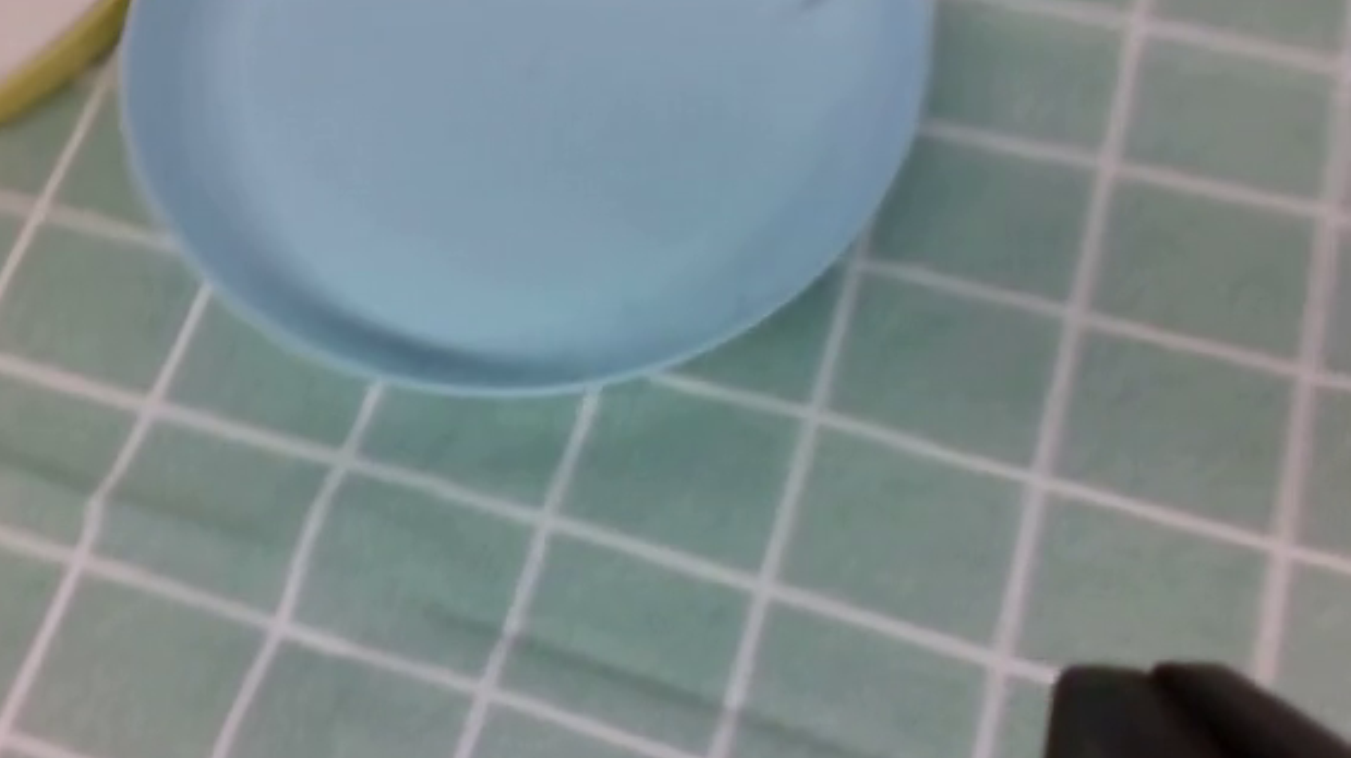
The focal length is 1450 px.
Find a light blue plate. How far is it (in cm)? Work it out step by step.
Position in the image: (526, 75)
Opposite edges: (123, 85), (925, 85)
Apparent span = 925 - 123 = 802 px
Physical span: about 19.4 cm
Distance = focal length * physical span / apparent span = 1450 * 19.4 / 802 = 35.1 cm
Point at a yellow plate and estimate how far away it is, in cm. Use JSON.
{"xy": [89, 34], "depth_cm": 37.5}
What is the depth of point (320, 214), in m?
0.35
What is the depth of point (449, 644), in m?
0.31
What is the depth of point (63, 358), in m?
0.35
